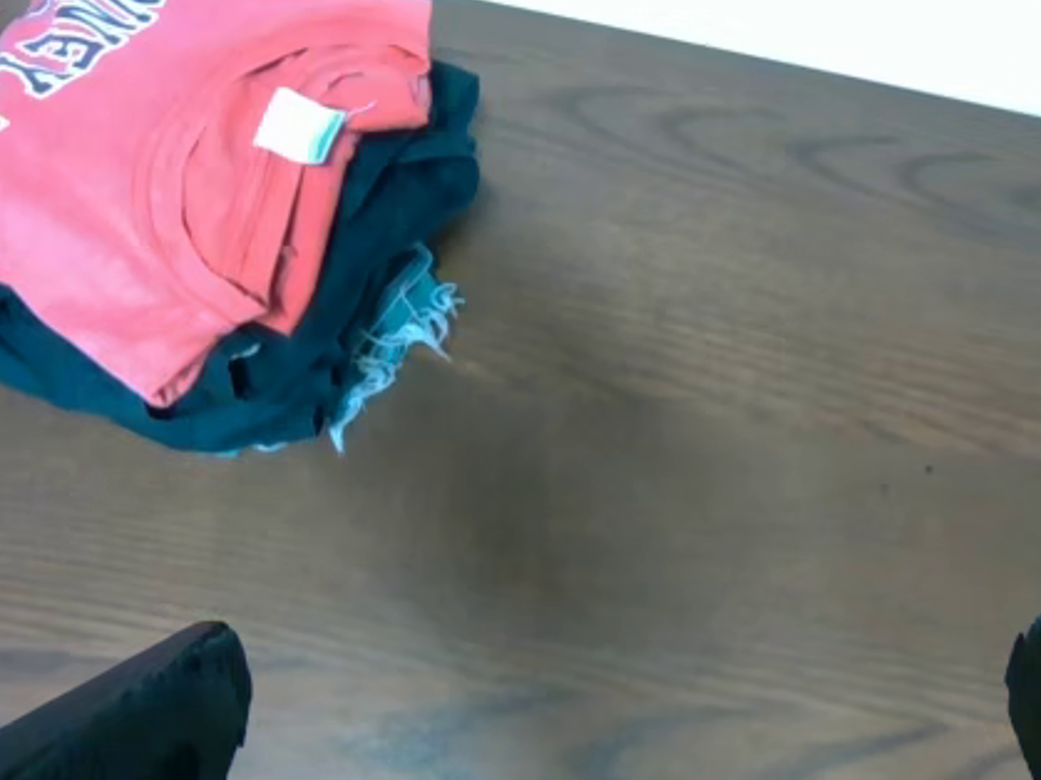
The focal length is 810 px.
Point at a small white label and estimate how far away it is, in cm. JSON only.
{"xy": [296, 130], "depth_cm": 39.6}
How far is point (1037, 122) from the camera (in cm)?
73.0
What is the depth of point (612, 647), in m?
0.460
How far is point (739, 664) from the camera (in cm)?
46.8
